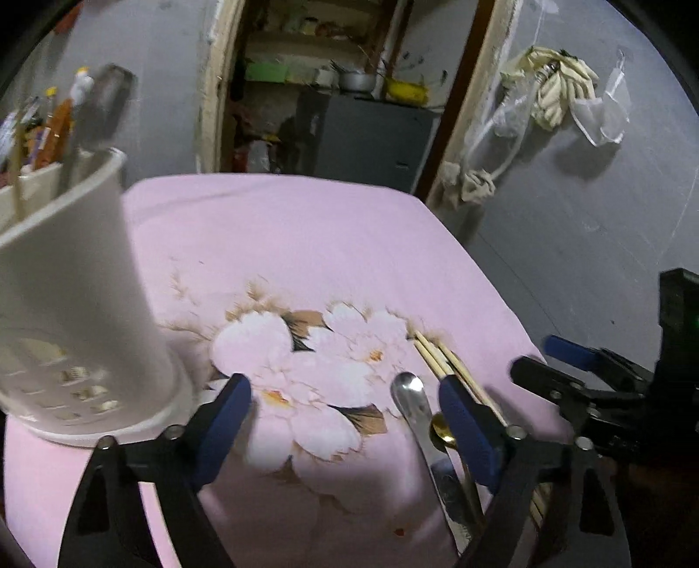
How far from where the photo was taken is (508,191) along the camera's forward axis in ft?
2.129

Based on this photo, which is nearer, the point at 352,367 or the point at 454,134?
the point at 352,367

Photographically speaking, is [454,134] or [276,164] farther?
[276,164]

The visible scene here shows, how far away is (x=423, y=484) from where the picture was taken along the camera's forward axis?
0.116m

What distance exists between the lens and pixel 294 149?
1.210 meters

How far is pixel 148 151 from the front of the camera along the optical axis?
17.19 inches

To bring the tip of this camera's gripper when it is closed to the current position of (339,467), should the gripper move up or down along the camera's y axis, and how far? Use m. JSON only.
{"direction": "down", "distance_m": 0.046}

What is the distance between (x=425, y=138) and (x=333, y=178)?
1.485 ft

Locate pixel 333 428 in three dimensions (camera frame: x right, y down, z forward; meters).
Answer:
(-0.006, 0.066, 0.132)

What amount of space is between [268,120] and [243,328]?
1795 mm

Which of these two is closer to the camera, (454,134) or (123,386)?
(123,386)

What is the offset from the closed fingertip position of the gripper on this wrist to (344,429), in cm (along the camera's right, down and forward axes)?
(0.0, 3.2, 0.3)

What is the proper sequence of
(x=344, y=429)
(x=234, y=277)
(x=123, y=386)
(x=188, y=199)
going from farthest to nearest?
(x=188, y=199)
(x=234, y=277)
(x=344, y=429)
(x=123, y=386)

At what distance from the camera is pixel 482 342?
213mm

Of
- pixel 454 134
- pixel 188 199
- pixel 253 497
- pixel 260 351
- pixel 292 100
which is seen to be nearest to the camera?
pixel 253 497

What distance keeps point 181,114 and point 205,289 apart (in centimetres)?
55.0

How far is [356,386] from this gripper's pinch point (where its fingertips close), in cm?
3.0

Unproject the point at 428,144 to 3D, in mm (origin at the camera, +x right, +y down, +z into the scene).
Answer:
(373, -712, 1008)

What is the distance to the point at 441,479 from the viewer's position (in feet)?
0.386

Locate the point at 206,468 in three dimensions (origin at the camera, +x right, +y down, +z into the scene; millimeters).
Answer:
(-42, 50, 63)

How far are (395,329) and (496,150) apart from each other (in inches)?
29.13

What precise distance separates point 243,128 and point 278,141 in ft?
0.751

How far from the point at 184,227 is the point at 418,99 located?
3.910 ft

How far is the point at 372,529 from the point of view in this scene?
95mm

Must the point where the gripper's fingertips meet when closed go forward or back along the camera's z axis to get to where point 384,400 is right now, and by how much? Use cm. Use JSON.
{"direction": "forward", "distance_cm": 2.3}

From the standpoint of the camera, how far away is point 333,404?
0.471 feet

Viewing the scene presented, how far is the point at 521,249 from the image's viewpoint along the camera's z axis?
642mm
